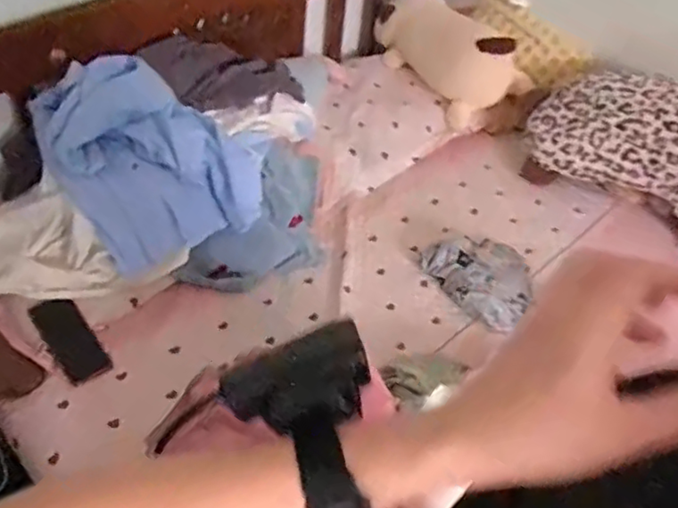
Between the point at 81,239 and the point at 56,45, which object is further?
the point at 56,45

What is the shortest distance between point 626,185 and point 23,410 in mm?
1404

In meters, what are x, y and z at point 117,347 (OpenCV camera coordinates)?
(-0.413, 0.175, 1.137)

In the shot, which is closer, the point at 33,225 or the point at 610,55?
the point at 33,225

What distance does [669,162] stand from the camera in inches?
56.74

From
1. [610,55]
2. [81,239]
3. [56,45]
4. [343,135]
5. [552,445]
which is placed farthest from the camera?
[610,55]

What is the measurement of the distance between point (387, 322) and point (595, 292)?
90.5cm

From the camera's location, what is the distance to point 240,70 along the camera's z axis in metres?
1.50

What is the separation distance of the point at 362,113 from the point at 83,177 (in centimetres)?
75.5

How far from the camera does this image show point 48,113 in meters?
1.14

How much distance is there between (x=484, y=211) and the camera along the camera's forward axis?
1490mm

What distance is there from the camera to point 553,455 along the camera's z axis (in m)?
0.27

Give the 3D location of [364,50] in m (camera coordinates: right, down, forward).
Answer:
(0.070, -0.581, 1.928)

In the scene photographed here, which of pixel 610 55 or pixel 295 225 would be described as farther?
pixel 610 55

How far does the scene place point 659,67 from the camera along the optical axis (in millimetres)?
1665

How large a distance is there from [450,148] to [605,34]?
1.575 ft

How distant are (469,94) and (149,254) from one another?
0.99m

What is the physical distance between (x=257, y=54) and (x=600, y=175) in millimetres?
883

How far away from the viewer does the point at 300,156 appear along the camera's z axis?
1428 mm

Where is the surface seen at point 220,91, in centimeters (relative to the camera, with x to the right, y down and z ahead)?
(-25.2, -33.7, 137.4)

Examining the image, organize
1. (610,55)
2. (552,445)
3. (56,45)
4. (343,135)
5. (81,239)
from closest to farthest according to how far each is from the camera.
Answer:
(552,445), (81,239), (56,45), (343,135), (610,55)

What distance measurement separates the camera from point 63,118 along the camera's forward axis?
43.44 inches

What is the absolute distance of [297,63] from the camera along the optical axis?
166.8 cm
